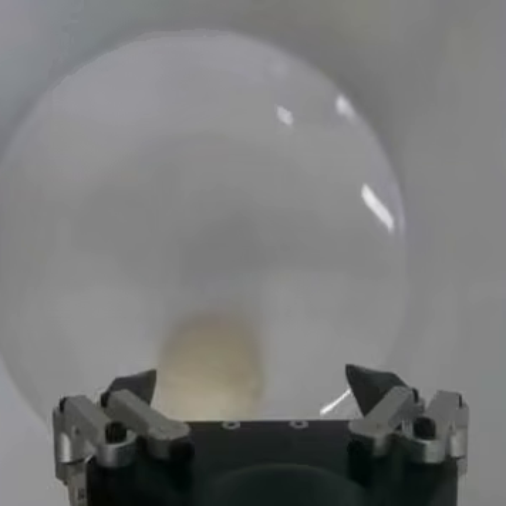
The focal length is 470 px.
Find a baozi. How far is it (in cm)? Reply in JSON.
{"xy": [213, 365], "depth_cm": 35.3}
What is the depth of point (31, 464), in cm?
31.9
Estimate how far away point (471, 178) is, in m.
0.42
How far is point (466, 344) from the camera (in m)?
0.44
